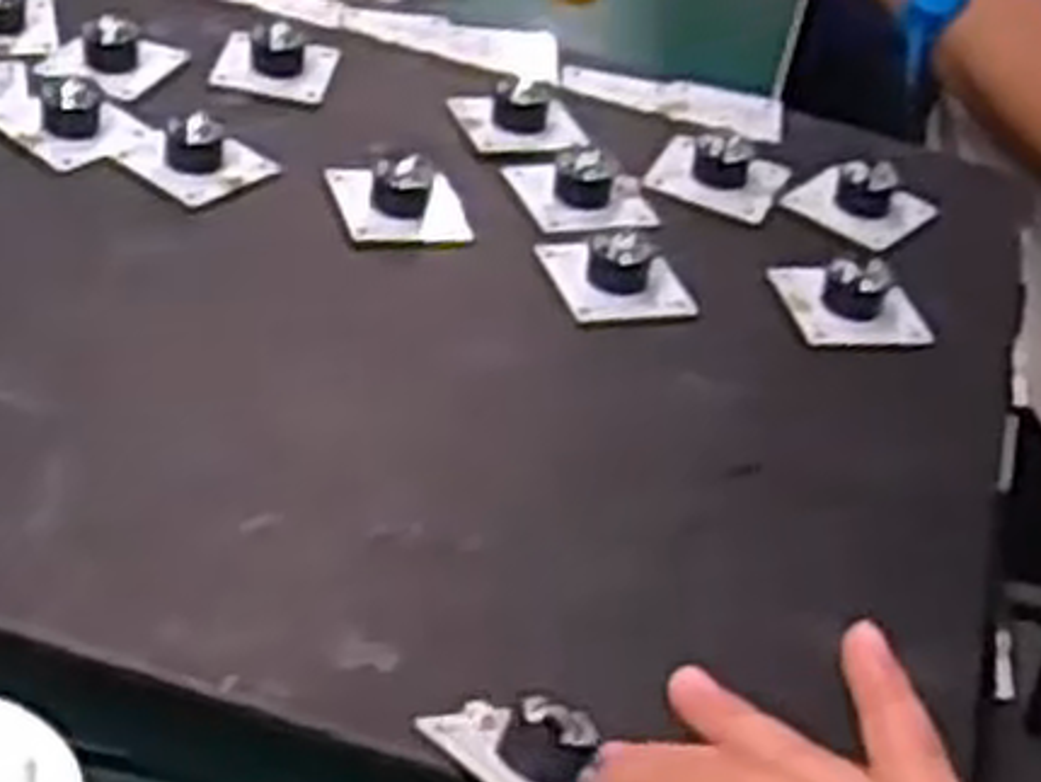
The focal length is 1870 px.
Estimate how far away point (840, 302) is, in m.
0.622
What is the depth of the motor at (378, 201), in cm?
63.9
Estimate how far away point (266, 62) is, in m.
0.699
